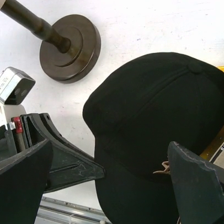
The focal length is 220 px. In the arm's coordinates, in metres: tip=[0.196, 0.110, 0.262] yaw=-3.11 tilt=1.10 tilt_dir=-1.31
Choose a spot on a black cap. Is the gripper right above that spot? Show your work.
Black cap: pixel (158, 130)
Going straight down, the gripper lands at: (157, 151)
Gap right in the image ≈ 0.004 m
Gap up in the image ≈ 0.026 m
Image right, in the arm's axes = (cos(yaw), sin(yaw)) = (cos(-3.11), sin(-3.11)) = (-1.000, -0.032)
Image up, in the arm's axes = (-sin(yaw), cos(yaw)) = (0.032, -1.000)
Move = gap right * image right + gap up * image up = 0.004 * (-1.000, -0.032) + 0.026 * (0.032, -1.000) = (-0.003, -0.026) m
Target = tip + move = (0.196, 0.110) + (-0.003, -0.026) = (0.193, 0.084) m
Length of the move = sqrt((-0.003)^2 + (-0.026)^2) = 0.026 m
Lined up (within 0.02 m)? 0.026 >= 0.02, so no
